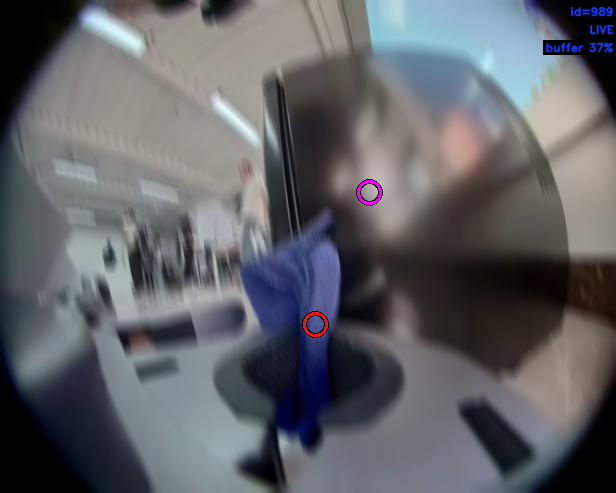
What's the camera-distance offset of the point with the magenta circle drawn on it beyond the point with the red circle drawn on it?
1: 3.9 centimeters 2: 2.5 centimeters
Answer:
2
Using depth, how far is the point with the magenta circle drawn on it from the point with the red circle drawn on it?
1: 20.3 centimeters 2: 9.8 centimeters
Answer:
2
